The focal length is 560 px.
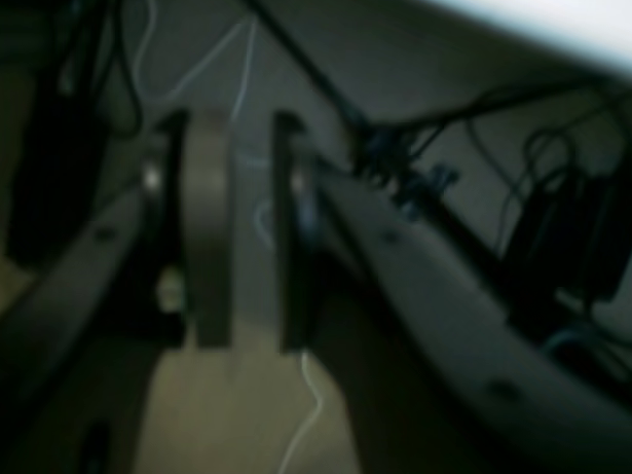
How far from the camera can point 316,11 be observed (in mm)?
804

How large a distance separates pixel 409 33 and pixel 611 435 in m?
0.847

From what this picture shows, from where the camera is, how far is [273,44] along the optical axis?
81.0cm

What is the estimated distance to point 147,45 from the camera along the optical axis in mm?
779

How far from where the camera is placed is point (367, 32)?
825mm

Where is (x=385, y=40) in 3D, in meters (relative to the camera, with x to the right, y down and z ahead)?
(0.100, -0.291, 0.832)

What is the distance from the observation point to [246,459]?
1030 mm

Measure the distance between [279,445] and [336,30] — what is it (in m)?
0.711

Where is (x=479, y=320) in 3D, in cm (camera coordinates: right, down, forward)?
(1.9, 1.0, 7.0)

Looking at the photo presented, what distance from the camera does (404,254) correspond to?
0.080 metres

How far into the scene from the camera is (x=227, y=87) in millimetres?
819

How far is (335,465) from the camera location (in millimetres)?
1055

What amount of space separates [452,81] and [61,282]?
2.823 ft

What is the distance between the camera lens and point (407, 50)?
0.842m

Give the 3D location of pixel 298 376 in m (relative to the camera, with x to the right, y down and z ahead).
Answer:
(-0.035, 0.237, 0.986)
